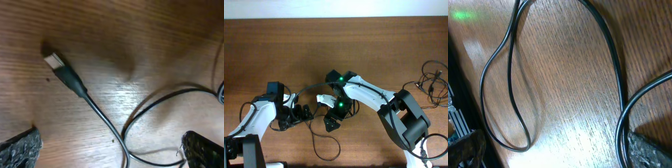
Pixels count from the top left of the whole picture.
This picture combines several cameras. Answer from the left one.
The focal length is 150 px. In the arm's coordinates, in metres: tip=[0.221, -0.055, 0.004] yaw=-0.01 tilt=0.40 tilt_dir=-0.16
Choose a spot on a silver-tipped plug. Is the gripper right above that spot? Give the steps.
Silver-tipped plug: at (54, 60)
Where the gripper would land: (103, 117)
Gap right in the image ≈ -0.025 m
Gap up in the image ≈ 0.048 m
Image right, in the arm's axes = (cos(yaw), sin(yaw)) = (cos(-0.01), sin(-0.01)) = (1.000, -0.010)
Image up, in the arm's axes = (-sin(yaw), cos(yaw)) = (0.010, 1.000)
Move = gap right × image right + gap up × image up = -0.025 × (1.000, -0.010) + 0.048 × (0.010, 1.000) = (-0.025, 0.048) m
Target = tip + move = (0.221, -0.055) + (-0.025, 0.048) = (0.196, -0.007) m
Length of the move = √((-0.025)² + 0.048²) = 0.054 m
Lined up (within 0.02 m)? 0.054 ≥ 0.02, so no
